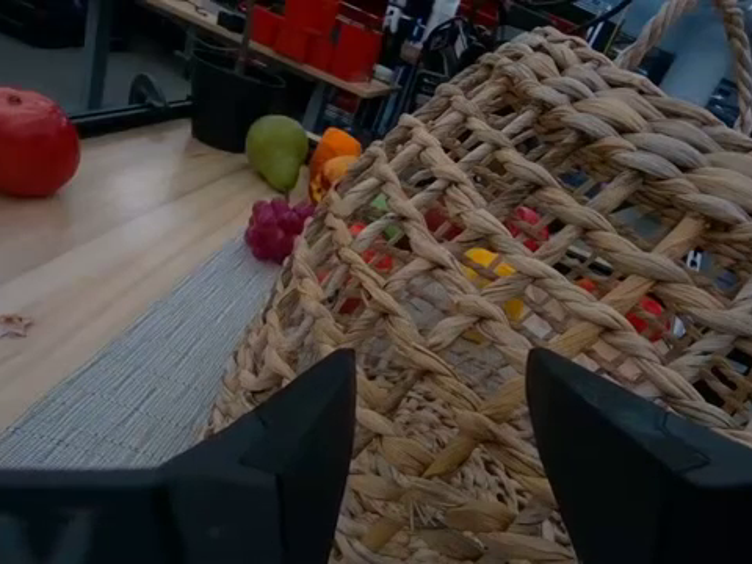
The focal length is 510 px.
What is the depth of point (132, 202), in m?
0.464
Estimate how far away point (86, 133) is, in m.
0.554
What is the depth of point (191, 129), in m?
0.703
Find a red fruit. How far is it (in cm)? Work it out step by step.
Pixel: (16, 133)
Edges: (17, 90), (17, 195)
Apparent span = 195 - 90 = 105 px
Physical span ≈ 8.0 cm
Distance from the camera = focal length · physical span / apparent span = 510 · 8.0 / 105 = 38.9 cm
